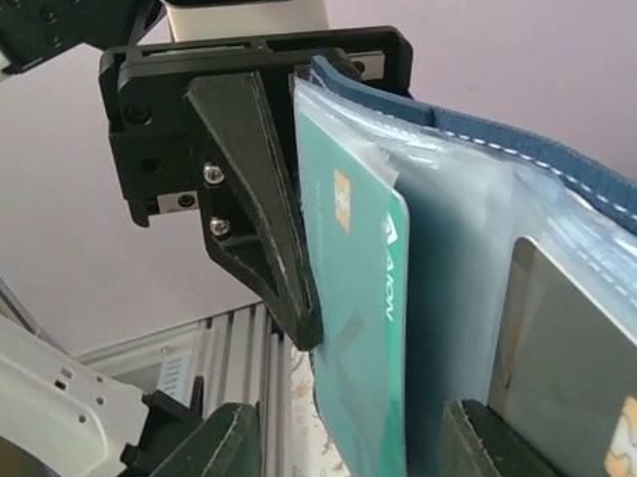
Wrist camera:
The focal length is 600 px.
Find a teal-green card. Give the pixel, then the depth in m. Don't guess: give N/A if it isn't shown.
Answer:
359,284, 0.110 meters
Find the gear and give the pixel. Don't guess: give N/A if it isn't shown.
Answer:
N/A
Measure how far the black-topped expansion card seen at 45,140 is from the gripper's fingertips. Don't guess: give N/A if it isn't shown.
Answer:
N/A
